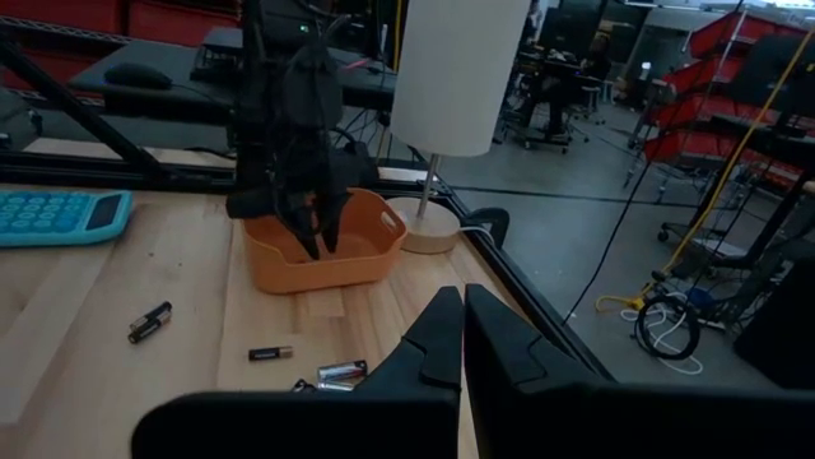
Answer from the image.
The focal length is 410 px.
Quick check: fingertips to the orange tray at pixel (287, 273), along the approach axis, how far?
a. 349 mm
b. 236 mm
a
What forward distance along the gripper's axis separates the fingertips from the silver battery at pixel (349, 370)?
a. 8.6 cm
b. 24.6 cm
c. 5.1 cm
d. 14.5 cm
b
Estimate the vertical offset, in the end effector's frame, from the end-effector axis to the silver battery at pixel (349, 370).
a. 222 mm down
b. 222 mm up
a
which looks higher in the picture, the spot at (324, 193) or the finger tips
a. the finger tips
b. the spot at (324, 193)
b
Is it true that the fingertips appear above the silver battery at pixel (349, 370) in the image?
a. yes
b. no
a
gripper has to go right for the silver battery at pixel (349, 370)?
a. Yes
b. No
b
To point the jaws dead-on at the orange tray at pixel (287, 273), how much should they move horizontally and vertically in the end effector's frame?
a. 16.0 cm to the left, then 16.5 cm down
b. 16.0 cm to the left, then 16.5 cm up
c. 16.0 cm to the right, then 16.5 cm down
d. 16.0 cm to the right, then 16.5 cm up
a
